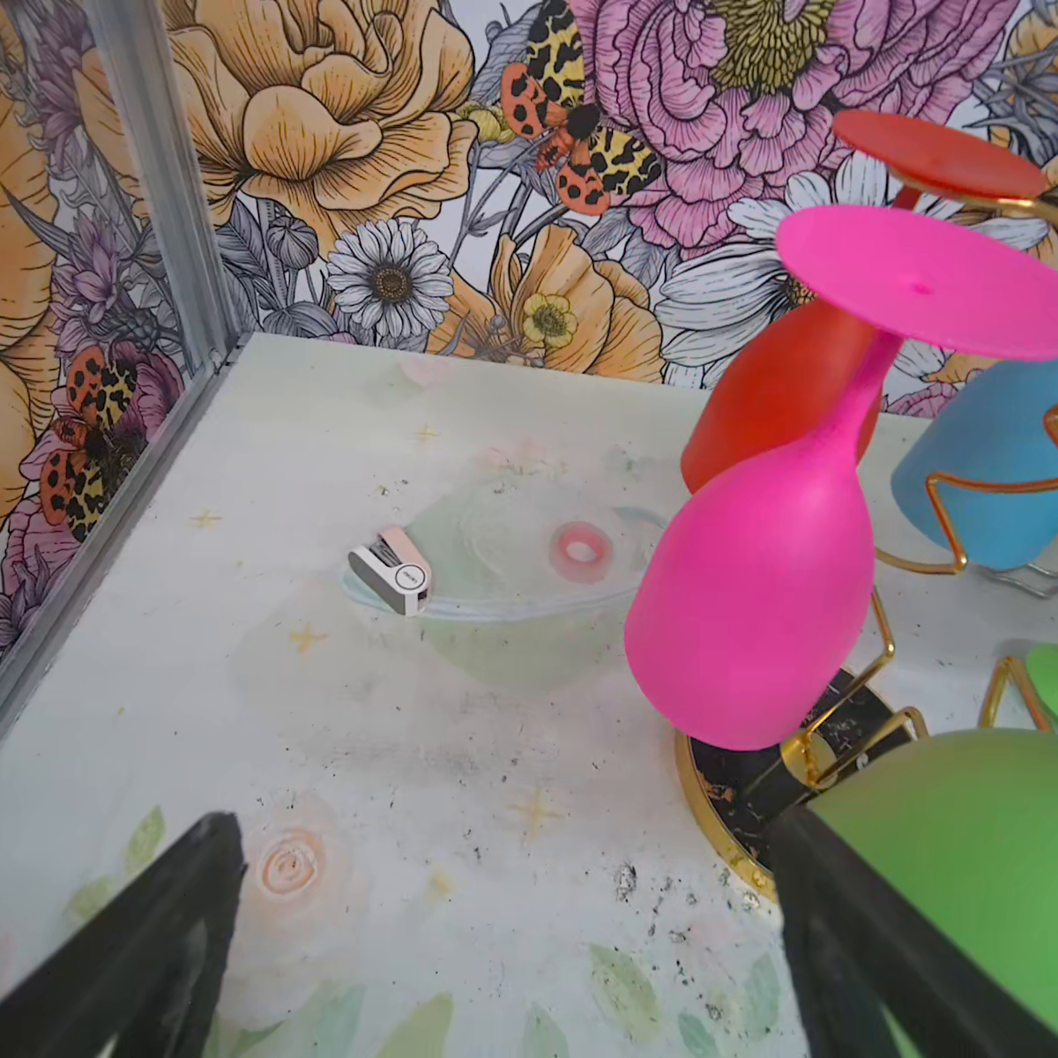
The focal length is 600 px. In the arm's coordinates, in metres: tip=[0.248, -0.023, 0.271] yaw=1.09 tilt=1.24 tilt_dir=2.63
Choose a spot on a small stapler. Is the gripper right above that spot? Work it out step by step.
Small stapler: at (386, 563)
Spot straight below the gripper: (451, 1038)
Error right in the picture: about -0.061 m
Error up in the picture: about 0.244 m
Picture right, in the arm's axes = (cos(yaw), sin(yaw)) = (cos(1.09), sin(1.09)) = (0.462, 0.887)
Picture up, in the arm's axes = (-sin(yaw), cos(yaw)) = (-0.887, 0.462)
Move = error right * picture right + error up * picture up = -0.061 * (0.462, 0.887) + 0.244 * (-0.887, 0.462) = (-0.245, 0.059) m
Goal = tip + move = (0.248, -0.023) + (-0.245, 0.059) = (0.003, 0.036) m
Distance to move = sqrt((-0.245)^2 + 0.059^2) = 0.252 m
Lined up (within 0.02 m)? 0.252 >= 0.02, so no
